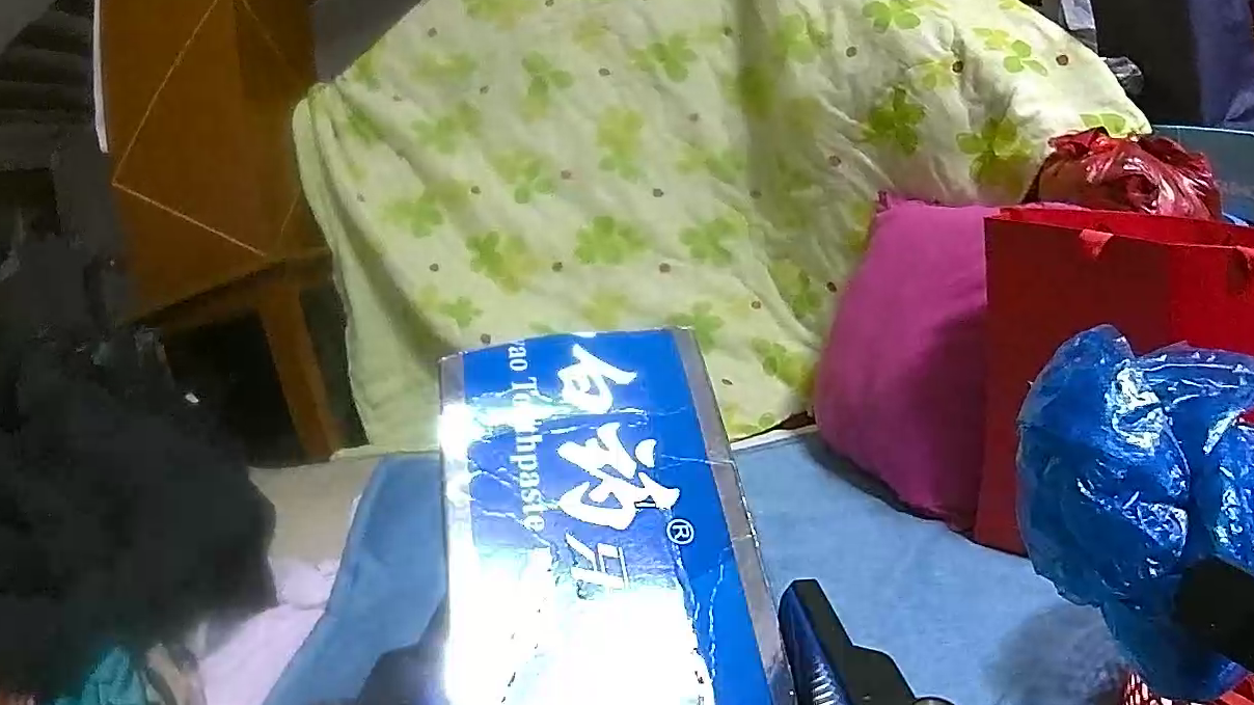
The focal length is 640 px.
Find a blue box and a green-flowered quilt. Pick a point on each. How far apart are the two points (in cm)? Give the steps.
Blue box: at (616, 632), depth: about 9.7 cm
Green-flowered quilt: at (656, 112), depth: about 109.4 cm
Difference in the image plane: about 62.8 cm
Depth difference = 109.4 - 9.7 = 99.7 cm
Total distance = sqrt(difference in the image plane^2 + depth difference^2) = sqrt(62.8^2 + 99.7^2) = 117.8 cm
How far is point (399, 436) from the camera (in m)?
1.24
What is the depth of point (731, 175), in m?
1.12
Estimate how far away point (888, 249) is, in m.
0.76
